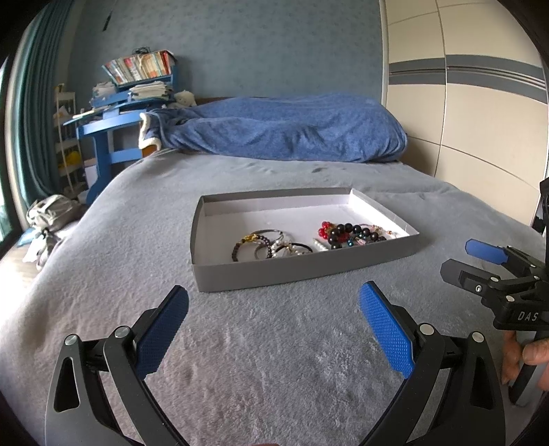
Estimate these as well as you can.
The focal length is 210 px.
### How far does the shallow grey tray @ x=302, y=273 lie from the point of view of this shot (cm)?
About 21.3 cm.

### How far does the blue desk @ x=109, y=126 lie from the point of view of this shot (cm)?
About 99.5 cm.

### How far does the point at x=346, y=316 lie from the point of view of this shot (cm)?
About 17.5 cm.

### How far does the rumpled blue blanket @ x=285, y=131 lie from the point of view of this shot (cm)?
About 94.2 cm.

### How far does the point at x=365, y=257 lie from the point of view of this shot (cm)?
About 22.9 cm.

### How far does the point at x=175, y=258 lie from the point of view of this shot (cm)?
About 24.1 cm.

